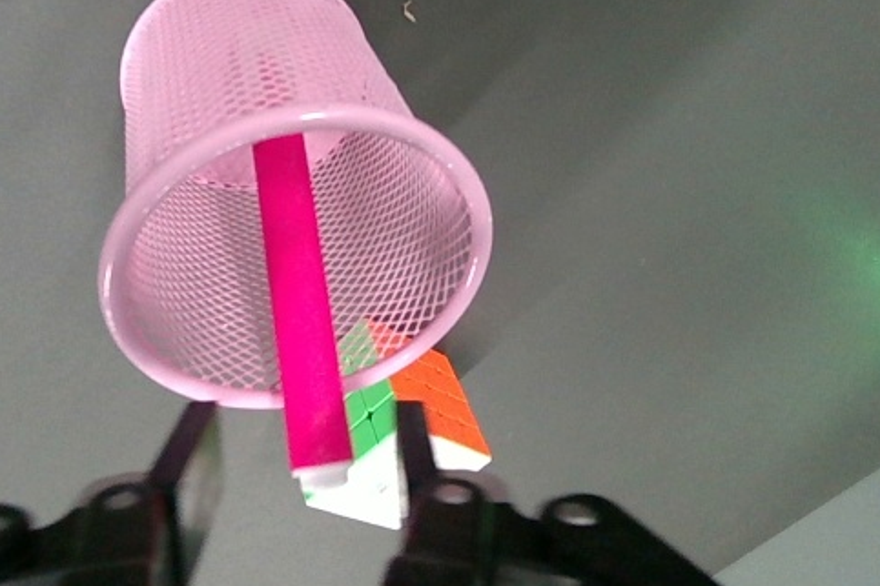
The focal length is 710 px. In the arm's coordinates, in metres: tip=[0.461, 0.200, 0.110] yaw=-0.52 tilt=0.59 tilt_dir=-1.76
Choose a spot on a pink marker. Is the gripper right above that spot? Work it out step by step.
Pink marker: at (319, 452)
Spot straight below the gripper: (285, 361)
Gap right in the picture ≈ 0.003 m
Gap up in the picture ≈ 0.015 m, ignoring height (the point only appears below the landing spot because of the viewpoint)
Picture right, in the arm's axes = (cos(yaw), sin(yaw)) = (cos(-0.52), sin(-0.52)) = (0.868, -0.497)
Picture up, in the arm's axes = (-sin(yaw), cos(yaw)) = (0.497, 0.868)
Move = gap right × picture right + gap up × picture up = 0.003 × (0.868, -0.497) + 0.015 × (0.497, 0.868) = (0.010, 0.012) m
Goal = tip + move = (0.461, 0.200) + (0.010, 0.012) = (0.471, 0.212) m
Length of the move = √(0.010² + 0.012²) = 0.016 m
Lined up (within 0.02 m)? 0.016 < 0.02, so yes
